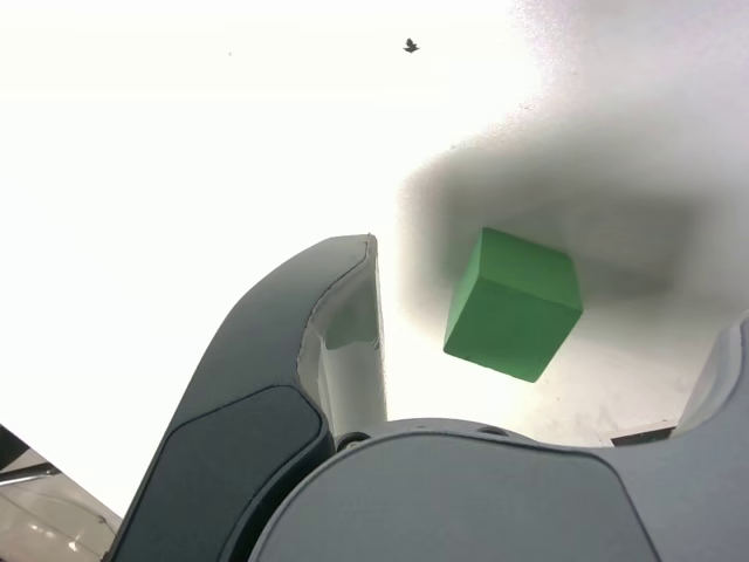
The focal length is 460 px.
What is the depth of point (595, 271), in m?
0.194
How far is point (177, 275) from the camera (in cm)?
25.4
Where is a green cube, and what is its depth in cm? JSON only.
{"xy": [514, 303], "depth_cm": 16.7}
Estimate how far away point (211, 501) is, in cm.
6.0
